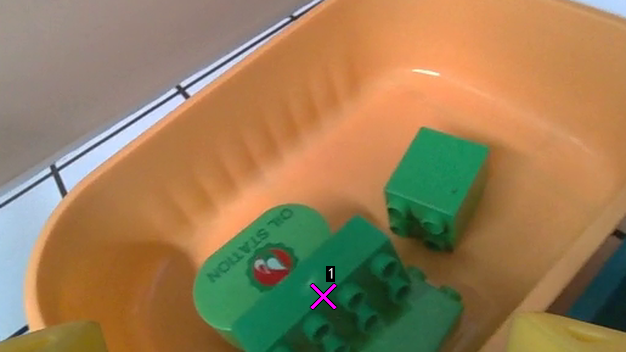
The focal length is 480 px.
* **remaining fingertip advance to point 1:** 6.4 centimeters
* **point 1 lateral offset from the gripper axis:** 0.9 centimeters to the right
